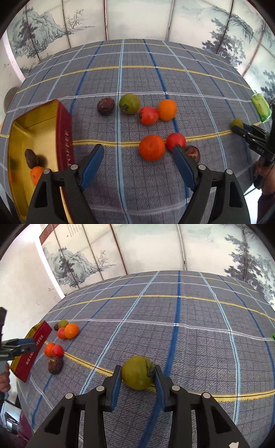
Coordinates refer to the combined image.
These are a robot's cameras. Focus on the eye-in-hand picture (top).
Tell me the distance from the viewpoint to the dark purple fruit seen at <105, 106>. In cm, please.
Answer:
17.2 cm, roughly.
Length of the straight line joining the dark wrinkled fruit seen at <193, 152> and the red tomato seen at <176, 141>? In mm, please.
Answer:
My estimate is 34 mm.
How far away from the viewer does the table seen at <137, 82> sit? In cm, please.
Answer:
Somewhere near 24.2 cm.
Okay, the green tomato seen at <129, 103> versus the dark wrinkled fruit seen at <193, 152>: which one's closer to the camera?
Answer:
That would be the dark wrinkled fruit.
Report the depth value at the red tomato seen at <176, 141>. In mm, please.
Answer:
About 145 mm.
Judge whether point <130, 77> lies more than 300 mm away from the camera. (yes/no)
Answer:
No
